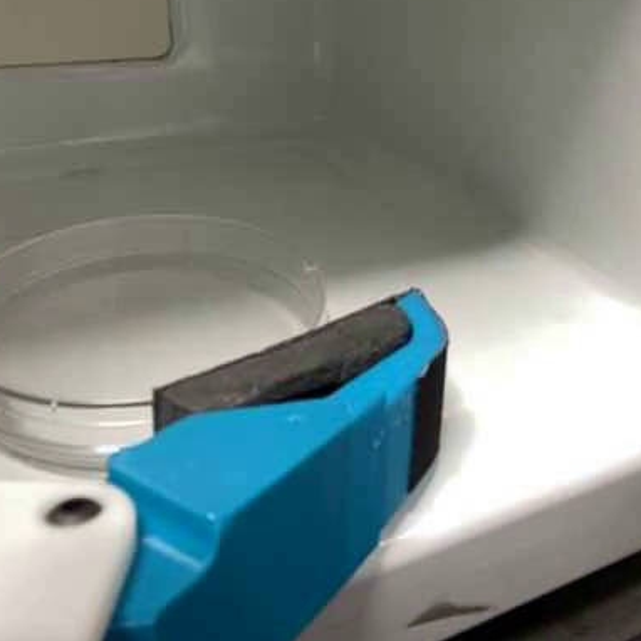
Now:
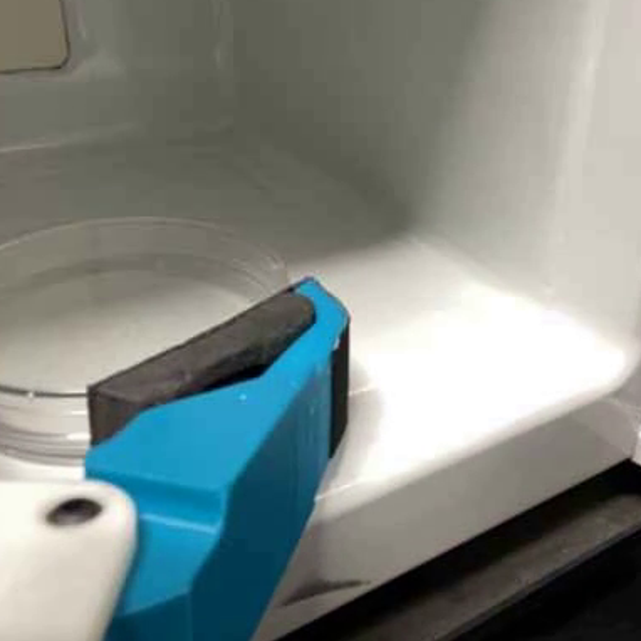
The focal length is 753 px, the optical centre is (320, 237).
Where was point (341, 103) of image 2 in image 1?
[448, 100]
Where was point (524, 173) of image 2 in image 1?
out of view
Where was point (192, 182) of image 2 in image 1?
[289, 177]
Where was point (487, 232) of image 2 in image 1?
[612, 241]
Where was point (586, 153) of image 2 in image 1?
out of view
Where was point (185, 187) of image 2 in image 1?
[282, 181]
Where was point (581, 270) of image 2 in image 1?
out of view
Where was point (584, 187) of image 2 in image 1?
out of view
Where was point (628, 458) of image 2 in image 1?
out of view
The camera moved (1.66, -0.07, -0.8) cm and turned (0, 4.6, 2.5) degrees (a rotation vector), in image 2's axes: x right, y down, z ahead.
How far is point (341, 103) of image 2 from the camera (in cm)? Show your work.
Same point in image 1: (448, 100)
Lens distortion: small
Without the rotation = (448, 100) rotated by (0, -4.6, -2.5) degrees = (381, 97)
Shift in x = 381 - 341 = 40 px
Pixels from centre = 381 - 320 = 61 px
Depth = (focal length * move right - pixels from centre * move ahead) / shift = (753 * 1.66 - 61 * (-0.8)) / 40 = (1249.98 - (-48.8)) / 40 = 1298.78 / 40 = 32.5 cm
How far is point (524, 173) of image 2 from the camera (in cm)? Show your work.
Same point in image 1: out of view, so can't triangulate
Depth by eye ≈ 23.0 cm
